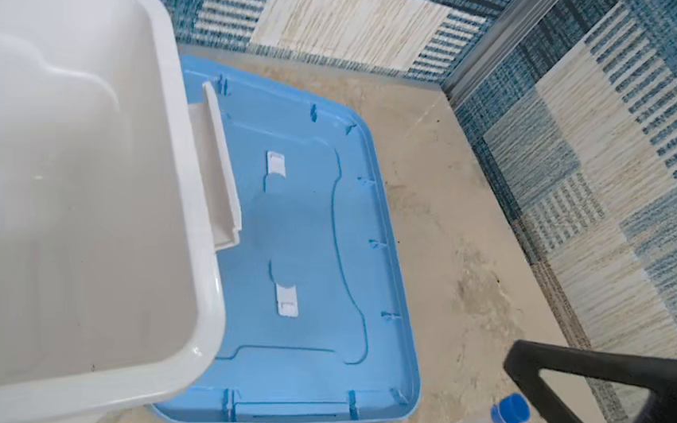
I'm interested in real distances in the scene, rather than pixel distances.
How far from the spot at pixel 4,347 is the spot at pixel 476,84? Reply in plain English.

0.69 m

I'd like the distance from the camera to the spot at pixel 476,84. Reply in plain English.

The spot at pixel 476,84 sits about 0.82 m away.

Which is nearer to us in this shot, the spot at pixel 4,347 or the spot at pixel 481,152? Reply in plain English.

Looks like the spot at pixel 4,347.

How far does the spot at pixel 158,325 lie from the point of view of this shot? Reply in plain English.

About 0.27 m from the camera.

